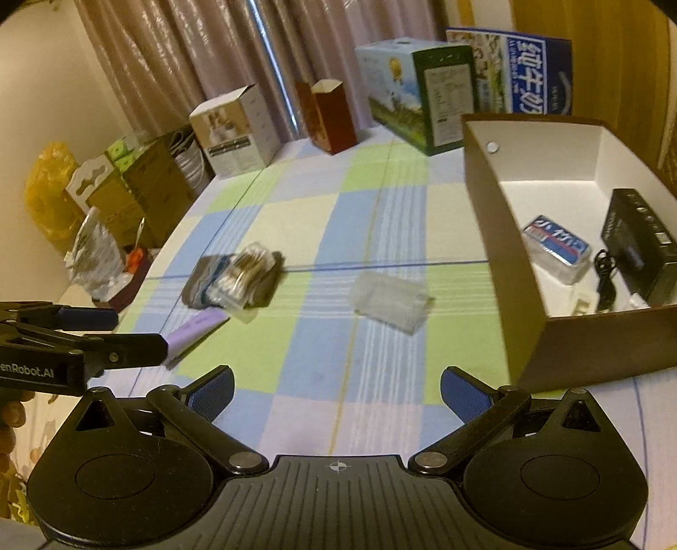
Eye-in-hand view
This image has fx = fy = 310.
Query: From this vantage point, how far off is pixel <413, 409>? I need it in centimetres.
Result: Roughly 25.7 cm from the viewpoint.
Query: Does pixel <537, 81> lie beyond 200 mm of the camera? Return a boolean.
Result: True
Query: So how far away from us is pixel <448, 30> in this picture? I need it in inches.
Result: I'd say 18.7 in.
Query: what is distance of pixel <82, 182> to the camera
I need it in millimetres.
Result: About 1049 mm.
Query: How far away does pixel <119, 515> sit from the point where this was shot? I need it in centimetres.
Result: Looks like 3.4 cm.
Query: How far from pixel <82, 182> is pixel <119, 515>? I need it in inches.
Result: It's about 63.7 in.
